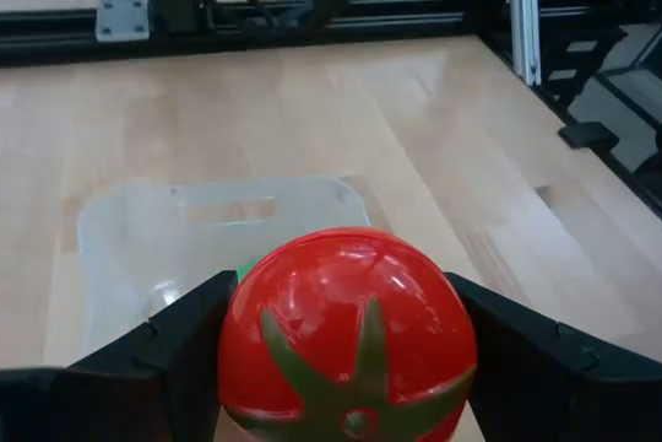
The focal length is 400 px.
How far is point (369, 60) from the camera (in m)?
0.435
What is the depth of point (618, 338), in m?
0.258
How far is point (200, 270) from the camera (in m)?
0.263
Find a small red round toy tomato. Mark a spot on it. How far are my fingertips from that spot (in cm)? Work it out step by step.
Where the fingertips would meet: pixel (345, 294), depth ≈ 11.0 cm
Small red round toy tomato: pixel (347, 351), depth ≈ 6.6 cm
Forward = object depth - fingertip depth = 6.6 - 11.0 = -4.4 cm
Right of the fingertips ≈ -0.4 cm
Down from the fingertips ≈ 0.2 cm
Distance = √(forward² + right² + down²) = √((-4.4)² + (-0.4)² + 0.2²) = 4.4 cm
